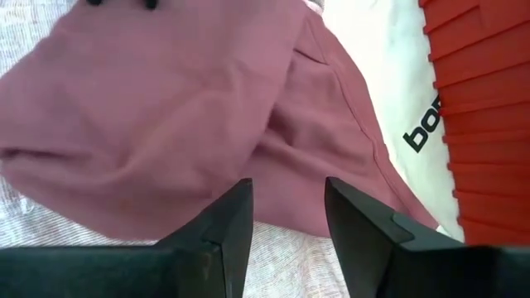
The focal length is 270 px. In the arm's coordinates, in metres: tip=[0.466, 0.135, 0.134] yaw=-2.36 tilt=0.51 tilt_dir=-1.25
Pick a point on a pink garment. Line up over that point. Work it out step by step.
Pink garment: pixel (281, 149)
Spot straight below the gripper: (267, 190)
Error right in the picture: about 0.008 m
Error up in the picture: about 0.022 m
Picture right, in the arm's axes = (cos(yaw), sin(yaw)) = (cos(-2.36), sin(-2.36)) = (-0.710, -0.704)
Picture up, in the arm's axes = (-sin(yaw), cos(yaw)) = (0.704, -0.710)
Move = error right * picture right + error up * picture up = 0.008 * (-0.710, -0.704) + 0.022 * (0.704, -0.710) = (0.010, -0.021) m
Goal = tip + move = (0.466, 0.135) + (0.010, -0.021) = (0.476, 0.114) m
Distance to move = sqrt(0.010^2 + (-0.021)^2) = 0.023 m
Lined up before the move (within 0.02 m)? 0.023 >= 0.02, so no
